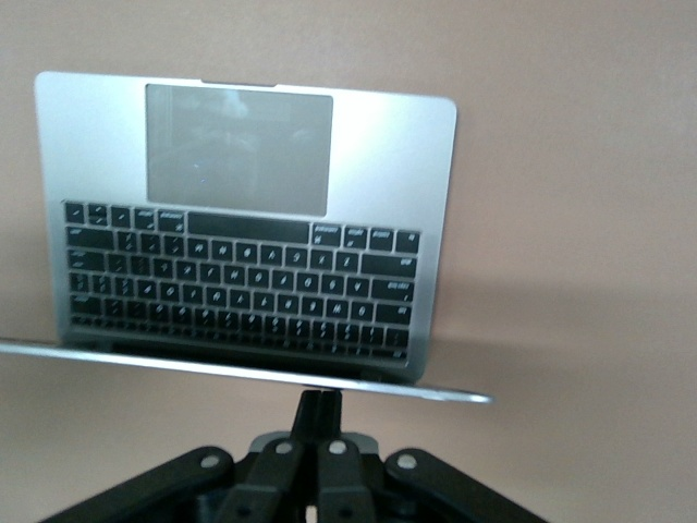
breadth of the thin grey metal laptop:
21 centimetres
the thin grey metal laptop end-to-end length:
30 centimetres
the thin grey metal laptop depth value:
31 centimetres
